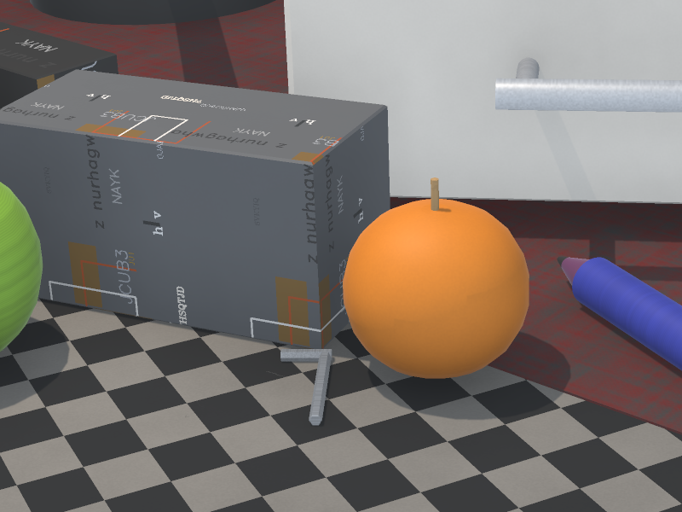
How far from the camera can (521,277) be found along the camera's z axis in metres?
0.48

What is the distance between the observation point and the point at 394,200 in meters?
0.63

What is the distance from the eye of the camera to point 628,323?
508mm

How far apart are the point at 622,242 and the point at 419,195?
79 mm

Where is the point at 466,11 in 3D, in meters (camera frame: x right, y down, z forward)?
(0.046, -0.089, 0.560)

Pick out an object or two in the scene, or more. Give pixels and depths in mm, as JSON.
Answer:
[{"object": "box", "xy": [197, 200], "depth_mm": 514}]

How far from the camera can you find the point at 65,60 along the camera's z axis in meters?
0.70

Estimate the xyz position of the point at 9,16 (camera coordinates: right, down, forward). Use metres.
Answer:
(-0.197, -0.142, 0.915)

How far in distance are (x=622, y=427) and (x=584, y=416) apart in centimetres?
1.3

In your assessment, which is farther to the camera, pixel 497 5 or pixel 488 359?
pixel 497 5

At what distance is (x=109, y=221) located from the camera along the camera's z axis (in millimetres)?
533

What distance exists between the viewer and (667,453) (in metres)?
0.45

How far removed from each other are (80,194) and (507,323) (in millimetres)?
159

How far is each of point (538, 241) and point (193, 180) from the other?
150 millimetres

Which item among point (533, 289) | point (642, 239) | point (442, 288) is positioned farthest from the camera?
point (642, 239)

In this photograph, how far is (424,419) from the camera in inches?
18.75

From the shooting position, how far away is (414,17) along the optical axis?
0.56 meters

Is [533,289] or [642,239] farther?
[642,239]
